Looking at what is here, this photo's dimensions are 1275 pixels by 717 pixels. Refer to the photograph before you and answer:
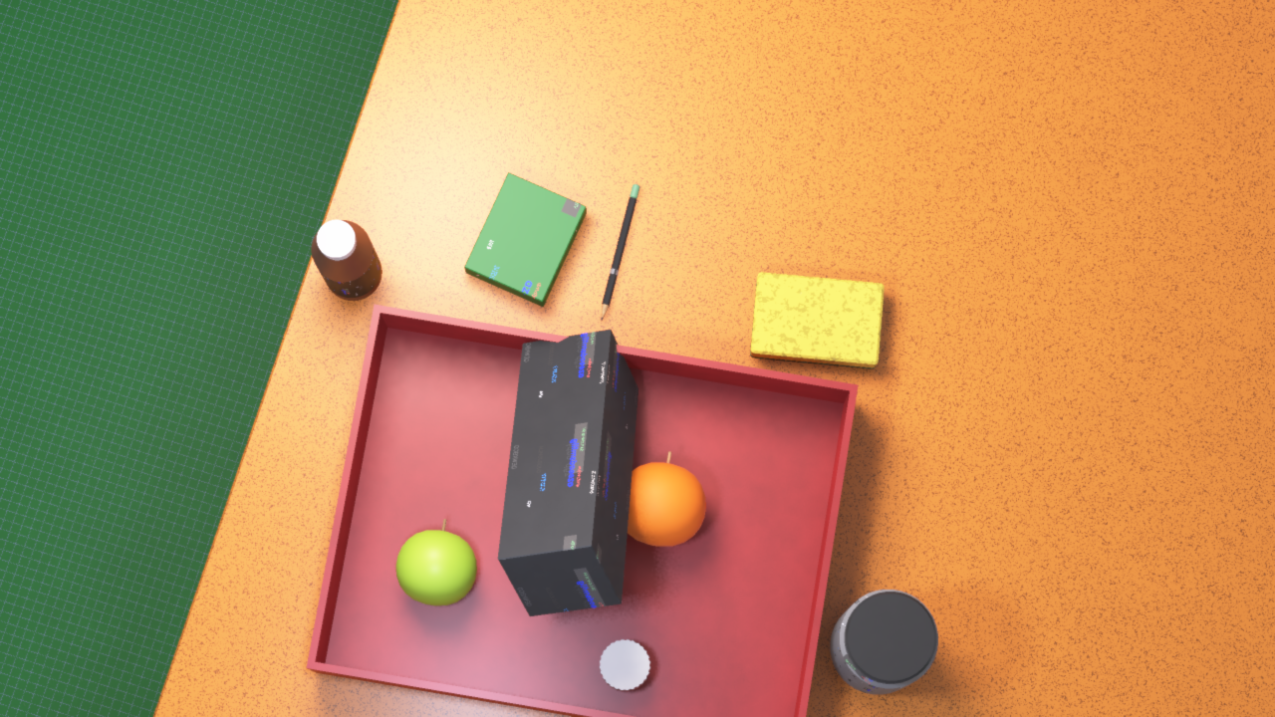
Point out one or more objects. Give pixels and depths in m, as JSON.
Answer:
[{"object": "box", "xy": [525, 239], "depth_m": 2.395}, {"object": "cap", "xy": [625, 665], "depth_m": 2.334}]

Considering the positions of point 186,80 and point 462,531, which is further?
point 186,80

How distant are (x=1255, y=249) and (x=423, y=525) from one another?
29.08 inches

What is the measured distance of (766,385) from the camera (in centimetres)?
237.5

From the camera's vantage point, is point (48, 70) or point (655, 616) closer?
point (655, 616)

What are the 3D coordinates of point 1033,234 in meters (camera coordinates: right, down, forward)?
(0.335, -0.105, 2.425)

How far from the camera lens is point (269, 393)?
7.882 feet

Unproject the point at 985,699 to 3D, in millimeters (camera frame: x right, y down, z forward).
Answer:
(287, 281, 2362)

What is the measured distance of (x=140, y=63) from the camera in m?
3.256

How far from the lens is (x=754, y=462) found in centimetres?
239.0

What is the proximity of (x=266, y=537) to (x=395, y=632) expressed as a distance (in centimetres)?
13.5

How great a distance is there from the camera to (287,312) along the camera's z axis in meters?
3.210

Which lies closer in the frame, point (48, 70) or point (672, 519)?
point (672, 519)

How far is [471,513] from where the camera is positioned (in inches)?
93.84

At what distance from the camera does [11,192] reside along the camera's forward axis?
127.25 inches

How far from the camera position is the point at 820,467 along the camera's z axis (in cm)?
239.0

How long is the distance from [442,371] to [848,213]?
0.368 metres

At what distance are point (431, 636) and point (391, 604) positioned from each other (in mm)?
42
